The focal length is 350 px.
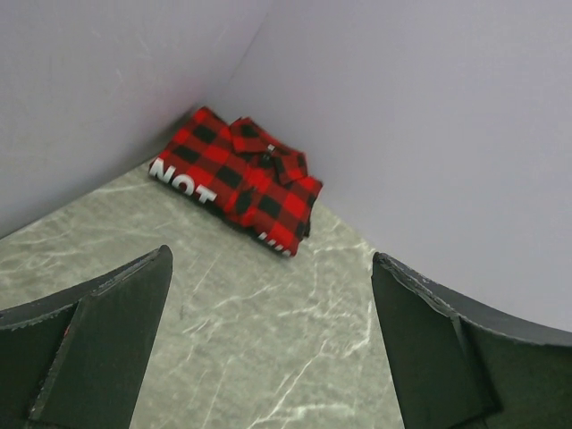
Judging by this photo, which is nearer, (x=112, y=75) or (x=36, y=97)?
(x=36, y=97)

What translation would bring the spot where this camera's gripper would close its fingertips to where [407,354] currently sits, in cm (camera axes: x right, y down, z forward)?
(4.3, 2.5, -4.3)

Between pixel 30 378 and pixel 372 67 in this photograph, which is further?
pixel 372 67

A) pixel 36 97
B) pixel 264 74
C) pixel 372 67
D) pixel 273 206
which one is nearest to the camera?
pixel 36 97

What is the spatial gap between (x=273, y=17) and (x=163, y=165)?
35.8 centimetres

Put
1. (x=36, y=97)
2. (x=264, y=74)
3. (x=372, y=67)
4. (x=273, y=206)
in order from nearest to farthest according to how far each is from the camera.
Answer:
1. (x=36, y=97)
2. (x=273, y=206)
3. (x=372, y=67)
4. (x=264, y=74)

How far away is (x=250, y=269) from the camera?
1.783 feet

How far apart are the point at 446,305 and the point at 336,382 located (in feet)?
1.514

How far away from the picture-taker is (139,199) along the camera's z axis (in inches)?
19.94

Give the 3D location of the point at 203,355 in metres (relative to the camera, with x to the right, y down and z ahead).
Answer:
(-0.096, 0.164, 0.412)

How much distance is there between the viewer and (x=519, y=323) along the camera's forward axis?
0.078m

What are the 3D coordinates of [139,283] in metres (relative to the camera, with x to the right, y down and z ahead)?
(-0.048, 0.022, 0.116)

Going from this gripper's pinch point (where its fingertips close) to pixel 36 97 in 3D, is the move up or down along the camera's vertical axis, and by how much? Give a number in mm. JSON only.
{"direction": "up", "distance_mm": 122}

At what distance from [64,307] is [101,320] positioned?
1.2 centimetres

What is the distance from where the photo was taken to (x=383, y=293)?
13.2 cm

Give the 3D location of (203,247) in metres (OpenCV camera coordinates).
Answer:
(-0.120, 0.045, 0.517)

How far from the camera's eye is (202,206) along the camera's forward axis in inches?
22.44

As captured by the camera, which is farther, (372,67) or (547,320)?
(547,320)

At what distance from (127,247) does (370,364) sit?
1.340 feet

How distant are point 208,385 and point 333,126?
0.520m

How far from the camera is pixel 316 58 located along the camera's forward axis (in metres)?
0.655

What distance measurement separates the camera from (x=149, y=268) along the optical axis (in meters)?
0.125

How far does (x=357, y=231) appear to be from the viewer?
2.623 feet

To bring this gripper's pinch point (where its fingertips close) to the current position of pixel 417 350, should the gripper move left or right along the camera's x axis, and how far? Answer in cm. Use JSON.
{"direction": "right", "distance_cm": 4.3}

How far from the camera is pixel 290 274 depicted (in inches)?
23.08

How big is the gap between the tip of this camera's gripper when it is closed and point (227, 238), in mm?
417

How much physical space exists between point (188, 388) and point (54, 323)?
1.150 ft
